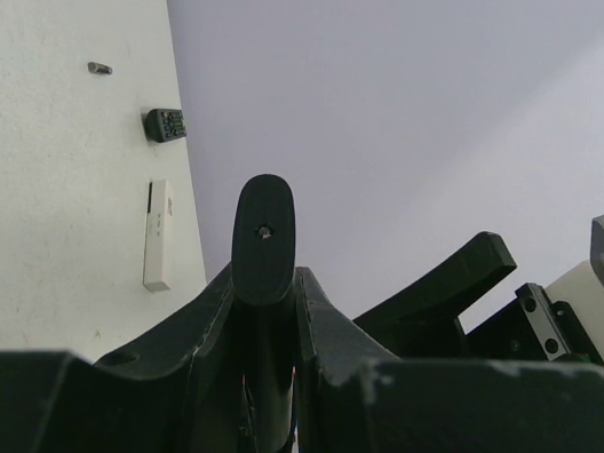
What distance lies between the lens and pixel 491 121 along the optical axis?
33.42 inches

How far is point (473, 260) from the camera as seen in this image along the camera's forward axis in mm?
212

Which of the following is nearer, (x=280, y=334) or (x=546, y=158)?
(x=280, y=334)

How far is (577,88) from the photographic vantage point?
844 mm

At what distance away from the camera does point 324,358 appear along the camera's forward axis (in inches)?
2.89

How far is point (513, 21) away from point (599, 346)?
83.3 centimetres

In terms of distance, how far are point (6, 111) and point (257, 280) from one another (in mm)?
320

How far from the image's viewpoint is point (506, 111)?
848 mm

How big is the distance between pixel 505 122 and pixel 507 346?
73.1 centimetres

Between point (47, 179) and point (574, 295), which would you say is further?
point (47, 179)

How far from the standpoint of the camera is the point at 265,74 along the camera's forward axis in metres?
0.856

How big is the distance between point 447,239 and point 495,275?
673 mm

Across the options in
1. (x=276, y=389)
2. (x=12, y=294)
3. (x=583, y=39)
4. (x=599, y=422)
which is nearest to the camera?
(x=599, y=422)

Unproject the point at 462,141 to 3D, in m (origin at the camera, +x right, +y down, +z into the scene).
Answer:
(0.301, -0.160, 0.850)

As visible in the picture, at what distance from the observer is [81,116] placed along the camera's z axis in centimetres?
43.5

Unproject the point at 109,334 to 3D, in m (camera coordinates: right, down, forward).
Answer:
(-0.187, 0.105, 0.430)

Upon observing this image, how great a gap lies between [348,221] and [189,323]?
0.770 metres

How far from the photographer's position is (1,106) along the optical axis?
31.5 centimetres

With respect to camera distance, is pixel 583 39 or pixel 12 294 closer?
pixel 12 294

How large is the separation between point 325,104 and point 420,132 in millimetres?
186

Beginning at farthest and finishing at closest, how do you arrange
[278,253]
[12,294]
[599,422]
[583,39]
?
1. [583,39]
2. [12,294]
3. [278,253]
4. [599,422]

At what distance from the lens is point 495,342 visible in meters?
0.225

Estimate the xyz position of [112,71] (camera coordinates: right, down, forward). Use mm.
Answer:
(-218, -178, 505)
